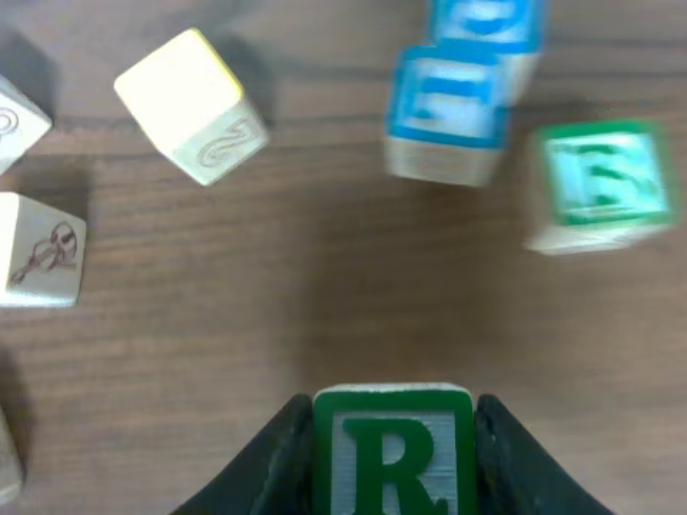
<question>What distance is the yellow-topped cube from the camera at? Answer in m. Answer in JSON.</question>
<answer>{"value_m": 0.140}</answer>
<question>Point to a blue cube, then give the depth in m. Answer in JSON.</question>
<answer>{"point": [450, 97], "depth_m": 0.129}</answer>
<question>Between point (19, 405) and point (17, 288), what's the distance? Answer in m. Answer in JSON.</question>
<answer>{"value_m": 0.046}</answer>
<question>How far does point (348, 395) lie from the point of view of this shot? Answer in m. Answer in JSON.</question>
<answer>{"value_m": 0.082}</answer>
